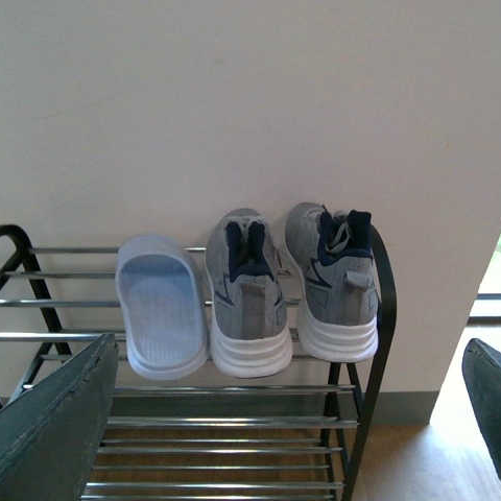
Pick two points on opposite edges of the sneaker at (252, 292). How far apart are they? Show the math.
Actual size ≈ 7.1 cm
Edge pixels: (212, 295), (281, 290)
Size in pixels = √((281 - 212)² + (295 - 290)²) = 69 px
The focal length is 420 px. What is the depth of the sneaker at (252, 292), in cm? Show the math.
Depth = focal length · actual size / size in pixels = 420 · 7.1 / 69 = 43.2 cm
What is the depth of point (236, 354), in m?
0.415
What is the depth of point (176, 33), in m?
0.490
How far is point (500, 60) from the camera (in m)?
0.510
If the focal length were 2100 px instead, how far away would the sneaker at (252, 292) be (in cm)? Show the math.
Depth = focal length · actual size / size in pixels = 2100 · 7.1 / 69 = 216.1 cm
